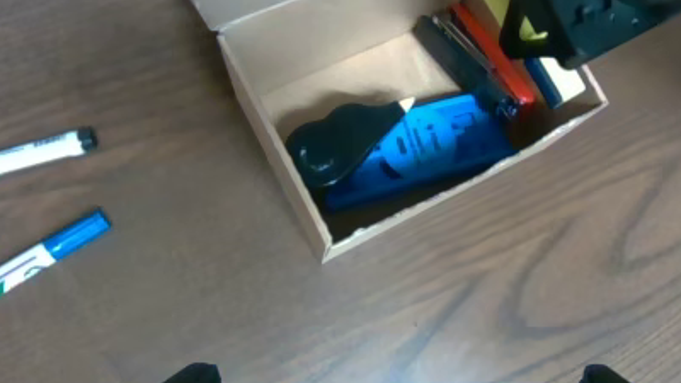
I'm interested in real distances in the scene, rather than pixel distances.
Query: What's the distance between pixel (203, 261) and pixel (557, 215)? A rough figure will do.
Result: Straight line: 259 millimetres.
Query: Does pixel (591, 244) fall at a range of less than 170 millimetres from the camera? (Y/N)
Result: N.
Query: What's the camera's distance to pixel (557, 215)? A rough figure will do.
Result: Depth: 407 millimetres.
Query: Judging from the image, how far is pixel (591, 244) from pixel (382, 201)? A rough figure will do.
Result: The distance is about 164 millimetres.
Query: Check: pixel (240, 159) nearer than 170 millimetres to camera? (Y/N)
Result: N.
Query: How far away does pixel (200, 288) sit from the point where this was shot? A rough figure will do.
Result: That's 380 millimetres.
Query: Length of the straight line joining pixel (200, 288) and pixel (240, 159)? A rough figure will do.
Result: approx 93 millimetres
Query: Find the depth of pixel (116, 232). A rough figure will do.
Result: Depth: 385 millimetres.
